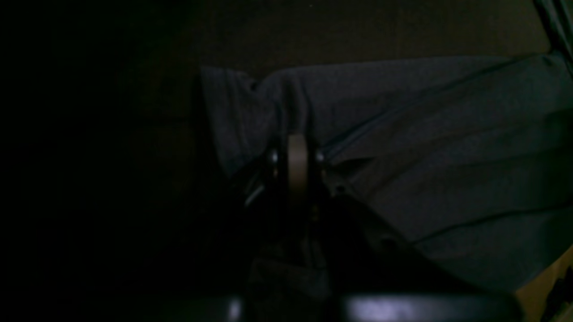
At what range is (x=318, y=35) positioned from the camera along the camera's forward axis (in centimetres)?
18.6

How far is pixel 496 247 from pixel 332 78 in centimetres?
26.3

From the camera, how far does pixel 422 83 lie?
0.220m

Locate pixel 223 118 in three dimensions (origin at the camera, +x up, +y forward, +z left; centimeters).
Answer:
(3.0, 16.3, 4.6)

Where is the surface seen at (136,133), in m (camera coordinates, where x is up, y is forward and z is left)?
(0.019, 0.152, 0.098)

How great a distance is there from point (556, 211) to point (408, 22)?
29.6cm

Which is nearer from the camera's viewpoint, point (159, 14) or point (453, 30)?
point (159, 14)

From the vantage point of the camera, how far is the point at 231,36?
0.166 m

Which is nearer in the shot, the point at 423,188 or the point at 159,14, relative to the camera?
the point at 159,14

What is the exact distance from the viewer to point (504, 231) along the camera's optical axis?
26.6cm

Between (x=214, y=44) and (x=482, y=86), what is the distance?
25.6cm

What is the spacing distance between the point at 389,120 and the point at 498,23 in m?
0.178

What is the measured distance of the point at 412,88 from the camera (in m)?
0.217

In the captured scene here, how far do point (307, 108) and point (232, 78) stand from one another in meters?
0.057

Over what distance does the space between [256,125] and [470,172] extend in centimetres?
22.2

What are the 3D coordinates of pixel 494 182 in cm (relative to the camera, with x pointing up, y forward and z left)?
(-2.0, 25.8, -21.8)

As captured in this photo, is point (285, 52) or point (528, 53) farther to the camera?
point (528, 53)

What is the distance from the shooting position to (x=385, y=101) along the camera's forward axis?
21.0cm

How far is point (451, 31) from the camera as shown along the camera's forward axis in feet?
0.751

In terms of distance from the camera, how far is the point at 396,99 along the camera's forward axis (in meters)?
0.213

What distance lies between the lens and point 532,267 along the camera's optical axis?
280mm
